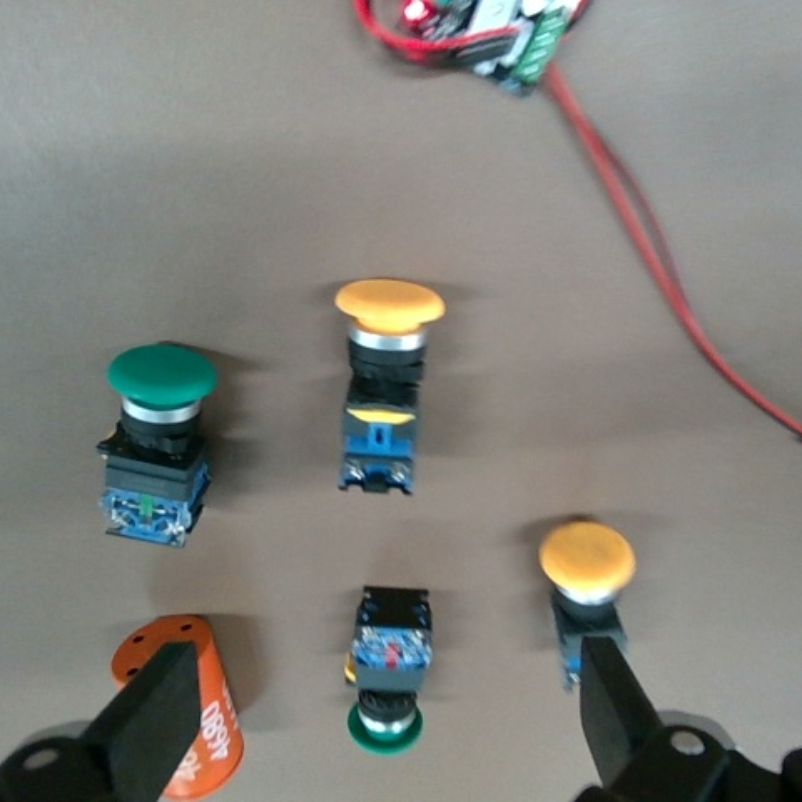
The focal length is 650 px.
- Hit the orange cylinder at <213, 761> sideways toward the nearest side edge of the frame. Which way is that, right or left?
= left
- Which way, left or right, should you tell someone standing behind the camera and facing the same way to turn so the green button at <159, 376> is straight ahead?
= left
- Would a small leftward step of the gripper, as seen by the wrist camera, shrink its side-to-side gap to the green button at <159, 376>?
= yes
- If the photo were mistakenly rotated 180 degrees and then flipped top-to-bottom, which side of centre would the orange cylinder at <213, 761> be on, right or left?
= right
